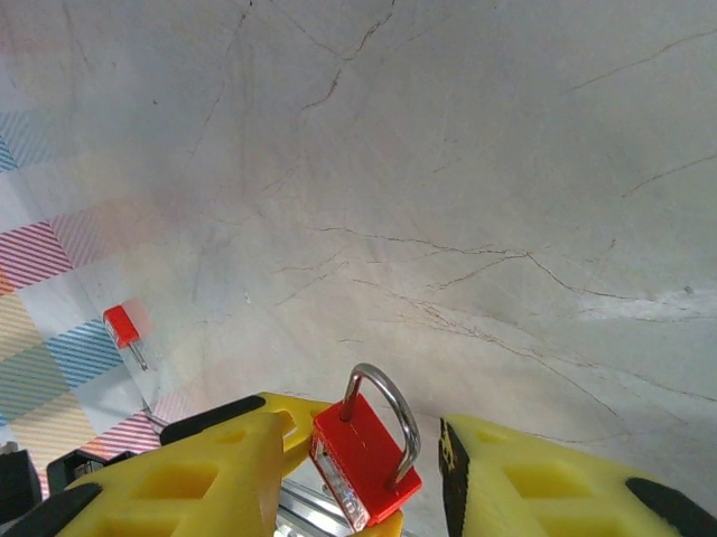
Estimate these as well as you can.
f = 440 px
> What distance separates the small red-headed key at (124, 327) from the camera? A rough figure will do.
~53 cm
> I'd like the distance from the camera to the spot at pixel (612, 472). A rough figure will do.
~7 cm
> From this vantage point, how far off is the spot at pixel (85, 273)? A rough figure will do.
~60 cm
> Find the difference in distance from the camera, the spot at pixel (100, 340) versus the spot at pixel (561, 90). A rough figure will do.
~62 cm
> Where along the depth axis is the spot at pixel (413, 126), counting from the camera? A rough figure will do.
~14 cm
> How much distance lies between the spot at pixel (333, 436) and the spot at pixel (85, 273), point to point? A rough figure will do.
~58 cm
> what is distance of the spot at pixel (333, 436) to the camera
A rough figure will do.
~15 cm
